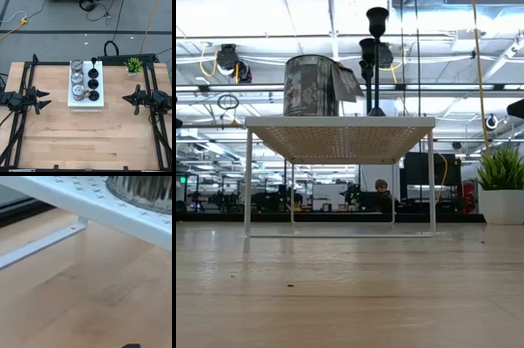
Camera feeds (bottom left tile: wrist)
(1) how far away is the surface at <44, 195> from the camera in this shot
A: 81.8 centimeters
B: 37.6 centimeters
C: 55.4 centimeters
D: 25.4 centimeters
Solution: D
(2) Can you estimate how far the surface at <63, 201> is from the surface at <44, 195> in centimetres?
Solution: 1.5 centimeters
(3) Determine whether the surface at <40, 312> is positioned farther from the camera than the surface at <147, 177>.
A: Yes
B: No
Solution: A
(4) what depth is the surface at <64, 220> at
A: 134.0 centimeters
B: 53.2 centimeters
C: 84.4 centimeters
Solution: B
(5) dist the surface at <66, 200> to the surface at <40, 312>?
A: 14.2 centimeters
B: 8.4 centimeters
Solution: A
(6) The surface at <64, 220> to the surface at <19, 179>, how far?
A: 104.0 centimeters
B: 53.1 centimeters
C: 13.9 centimeters
D: 27.1 centimeters
Solution: D
(7) Estimate the distance from the camera to the surface at <66, 200>.
A: 24.5 centimeters
B: 38.7 centimeters
Solution: A
(8) Could you estimate how far the surface at <63, 201> is from the camera?
A: 24.7 centimeters
B: 5.4 centimeters
C: 11.6 centimeters
D: 52.6 centimeters
Solution: A
